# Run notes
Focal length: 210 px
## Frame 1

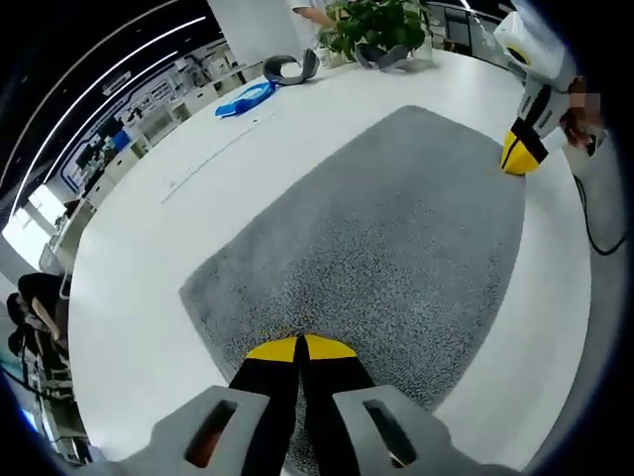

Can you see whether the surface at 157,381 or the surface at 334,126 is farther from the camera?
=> surface at 334,126
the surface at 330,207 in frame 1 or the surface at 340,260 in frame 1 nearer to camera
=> surface at 340,260 in frame 1
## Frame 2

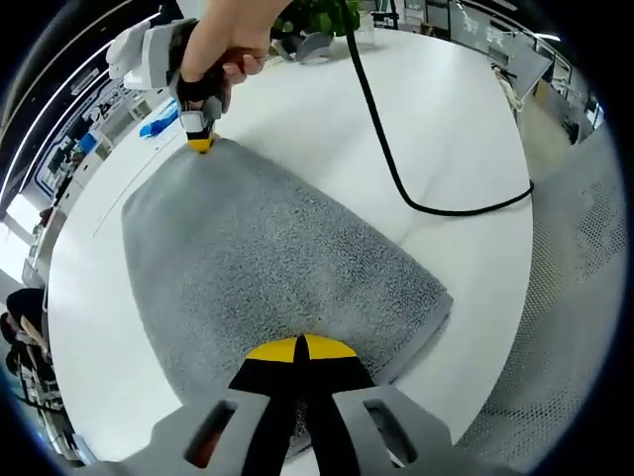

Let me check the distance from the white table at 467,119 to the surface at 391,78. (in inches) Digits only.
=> 6.4
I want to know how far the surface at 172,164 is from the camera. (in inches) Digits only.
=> 9.3
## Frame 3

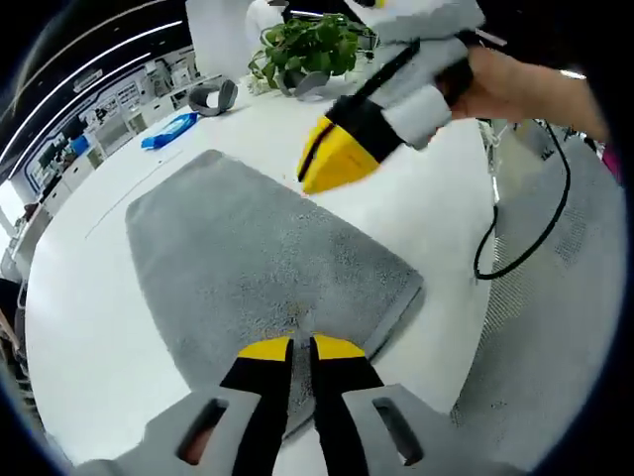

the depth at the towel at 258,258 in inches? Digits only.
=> 7.4
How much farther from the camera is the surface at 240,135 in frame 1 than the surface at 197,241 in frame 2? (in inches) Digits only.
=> 6.7
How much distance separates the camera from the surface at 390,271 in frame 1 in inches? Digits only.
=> 4.8
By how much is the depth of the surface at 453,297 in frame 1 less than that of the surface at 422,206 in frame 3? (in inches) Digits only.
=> 4.6
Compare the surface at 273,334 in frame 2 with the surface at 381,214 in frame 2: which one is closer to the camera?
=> surface at 273,334 in frame 2
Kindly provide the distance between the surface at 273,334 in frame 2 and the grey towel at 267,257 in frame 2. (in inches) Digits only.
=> 2.1
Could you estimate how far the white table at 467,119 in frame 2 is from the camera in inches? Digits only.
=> 7.6
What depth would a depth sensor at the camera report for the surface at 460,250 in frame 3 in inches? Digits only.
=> 7.1
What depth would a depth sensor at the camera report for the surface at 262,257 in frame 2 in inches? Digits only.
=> 5.6
